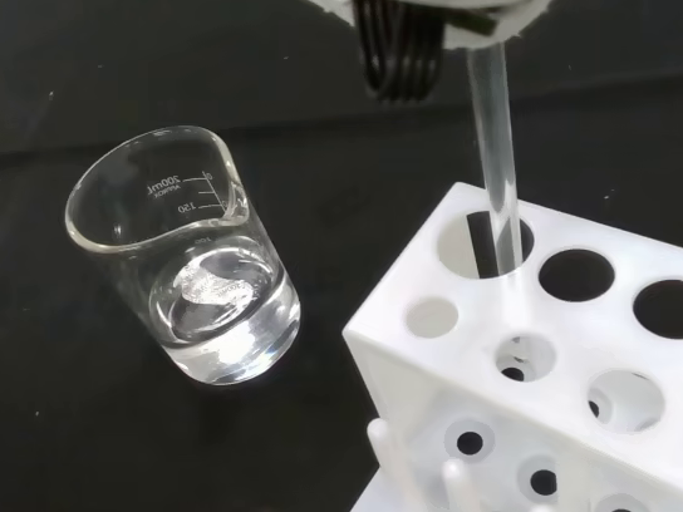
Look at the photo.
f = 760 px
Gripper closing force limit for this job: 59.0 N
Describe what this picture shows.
A glass container holding some clear liquid stands beside a white plastic rack with round holes, while a clear rod or tube hangs down from the gripper at the top.
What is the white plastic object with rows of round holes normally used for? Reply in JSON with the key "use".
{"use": "holding test tubes upright"}
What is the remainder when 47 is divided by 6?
The remainder is 5.
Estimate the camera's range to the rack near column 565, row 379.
20.7 cm
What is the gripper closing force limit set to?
The gripper closing force limit is set to 59.0 N.
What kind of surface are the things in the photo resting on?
They are resting on a dark, nearly black surface.
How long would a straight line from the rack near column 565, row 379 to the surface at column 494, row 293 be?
3.5 cm
